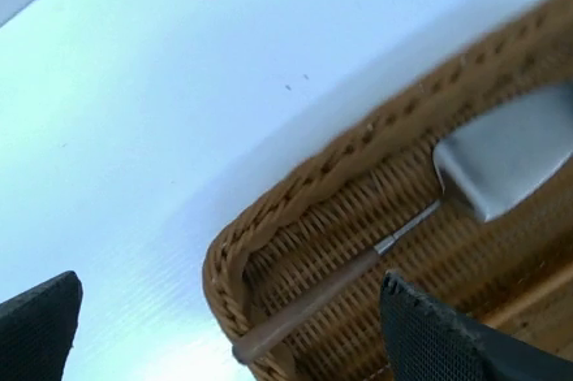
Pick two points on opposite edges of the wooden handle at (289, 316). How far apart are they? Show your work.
Physical size: about 9.9 cm
Endpoints: (236, 358), (375, 251)
Size in pixels = sqrt((375 - 236)^2 + (358 - 251)^2) = 175 px
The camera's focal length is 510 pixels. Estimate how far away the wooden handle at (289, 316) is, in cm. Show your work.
Depth = focal length * physical size / size in pixels = 510 * 9.9 / 175 = 28.9 cm
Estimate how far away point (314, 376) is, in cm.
32.9
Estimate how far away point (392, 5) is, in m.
0.344
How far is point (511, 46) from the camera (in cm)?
28.0
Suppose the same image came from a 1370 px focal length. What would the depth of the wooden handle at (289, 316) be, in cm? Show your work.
Depth = focal length * physical size / size in pixels = 1370 * 9.9 / 175 = 77.5 cm
